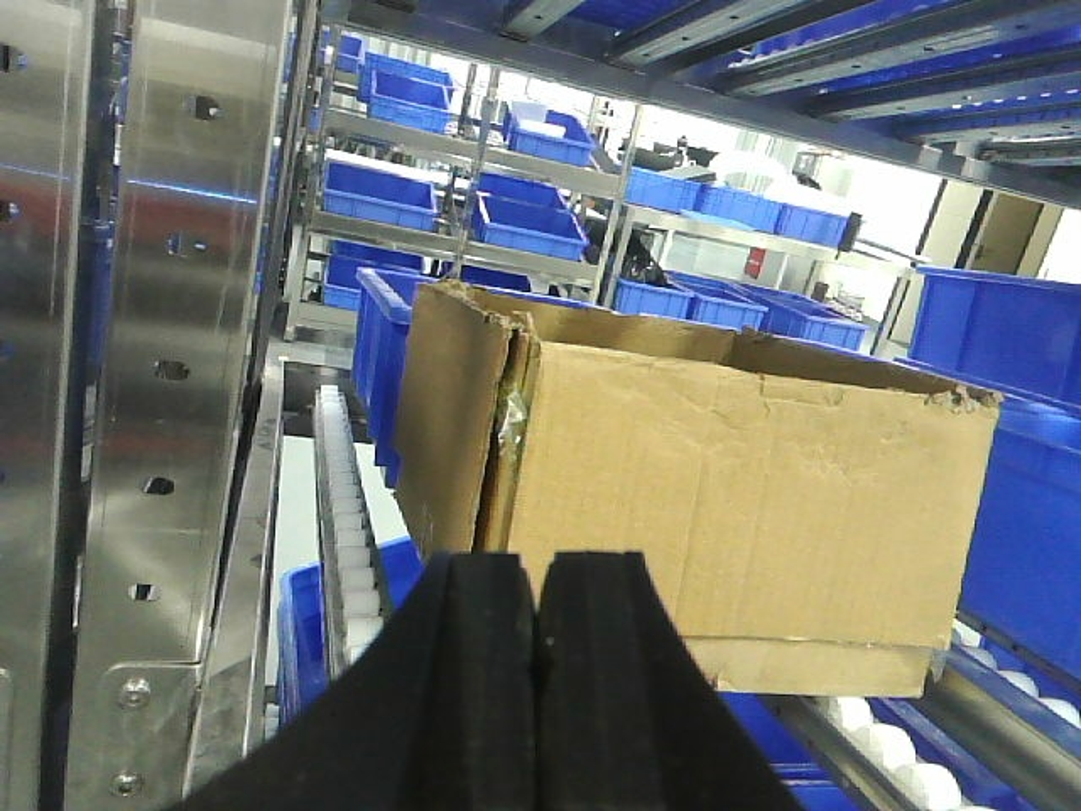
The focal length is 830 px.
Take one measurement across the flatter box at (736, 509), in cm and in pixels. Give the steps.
Real size ≈ 40.8 cm
Edge pixels: (397, 437), (965, 559)
Size in pixels = √((965 - 397)² + (559 - 437)²) = 581 px
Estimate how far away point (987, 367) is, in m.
1.100
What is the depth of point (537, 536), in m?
0.436
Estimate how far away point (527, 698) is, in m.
0.086
